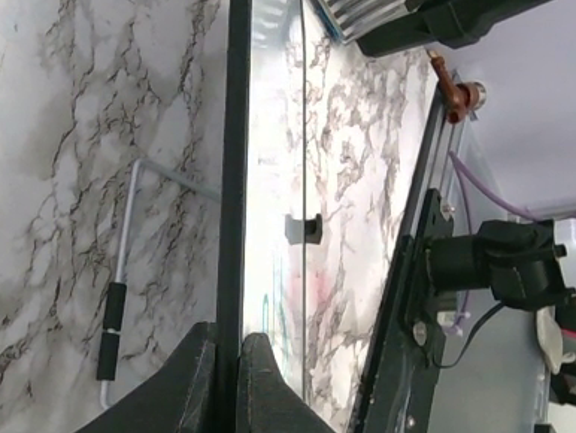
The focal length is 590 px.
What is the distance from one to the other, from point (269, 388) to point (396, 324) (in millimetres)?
506

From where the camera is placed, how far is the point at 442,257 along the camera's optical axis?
663 millimetres

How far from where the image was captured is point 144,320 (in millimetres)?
339

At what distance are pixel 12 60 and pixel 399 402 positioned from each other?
47.0 centimetres

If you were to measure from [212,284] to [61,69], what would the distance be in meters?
0.164

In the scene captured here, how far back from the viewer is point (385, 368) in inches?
22.44

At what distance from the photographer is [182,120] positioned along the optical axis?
39.6 cm

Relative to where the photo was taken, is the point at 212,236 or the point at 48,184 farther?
the point at 212,236

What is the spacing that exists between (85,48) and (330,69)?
0.292 metres

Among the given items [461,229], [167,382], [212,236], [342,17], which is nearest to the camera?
[167,382]

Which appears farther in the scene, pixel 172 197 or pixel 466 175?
pixel 466 175

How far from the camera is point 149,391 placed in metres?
0.107

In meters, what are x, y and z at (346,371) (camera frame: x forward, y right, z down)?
(0.521, 0.053, 0.140)

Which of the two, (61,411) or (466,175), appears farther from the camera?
(466,175)

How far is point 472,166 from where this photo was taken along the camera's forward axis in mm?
895

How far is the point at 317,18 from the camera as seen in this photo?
1.879 ft

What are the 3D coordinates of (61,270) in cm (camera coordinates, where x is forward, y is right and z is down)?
(30.0, -12.0, 2.9)

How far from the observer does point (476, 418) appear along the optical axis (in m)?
0.772

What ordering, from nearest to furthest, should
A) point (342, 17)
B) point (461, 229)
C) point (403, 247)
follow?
point (342, 17), point (403, 247), point (461, 229)

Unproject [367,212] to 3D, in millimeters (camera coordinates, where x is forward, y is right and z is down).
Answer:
(600, 80, -3)

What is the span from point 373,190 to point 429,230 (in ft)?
0.408

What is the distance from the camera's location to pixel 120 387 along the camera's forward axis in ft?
1.041

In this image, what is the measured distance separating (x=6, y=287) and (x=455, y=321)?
1.918 ft
